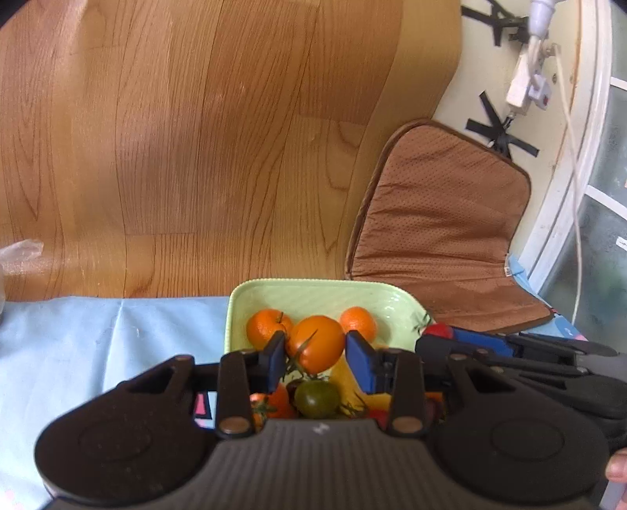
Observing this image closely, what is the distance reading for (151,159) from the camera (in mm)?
239

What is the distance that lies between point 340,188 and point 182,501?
339 mm

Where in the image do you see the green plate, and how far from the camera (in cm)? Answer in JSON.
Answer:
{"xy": [250, 292], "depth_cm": 24.4}

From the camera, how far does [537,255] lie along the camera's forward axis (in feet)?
1.75

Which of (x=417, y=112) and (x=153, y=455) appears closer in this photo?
(x=153, y=455)

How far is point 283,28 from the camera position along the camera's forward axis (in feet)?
0.65

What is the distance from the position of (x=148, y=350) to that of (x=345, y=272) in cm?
26.0

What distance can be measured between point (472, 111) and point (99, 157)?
468 millimetres

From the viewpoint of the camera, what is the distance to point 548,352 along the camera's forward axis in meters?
0.14

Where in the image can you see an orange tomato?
(316,344)

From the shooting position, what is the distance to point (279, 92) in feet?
0.78

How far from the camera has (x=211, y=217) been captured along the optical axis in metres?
0.30

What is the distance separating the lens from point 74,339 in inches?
7.43

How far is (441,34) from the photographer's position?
228 millimetres

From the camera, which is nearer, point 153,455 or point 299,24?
point 153,455

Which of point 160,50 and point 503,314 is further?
point 503,314

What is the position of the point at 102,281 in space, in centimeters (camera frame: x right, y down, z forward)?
(-24.8, 1.3, 26.3)

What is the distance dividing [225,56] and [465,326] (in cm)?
38.3

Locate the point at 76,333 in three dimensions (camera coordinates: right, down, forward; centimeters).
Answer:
(-22.7, 5.9, 19.5)
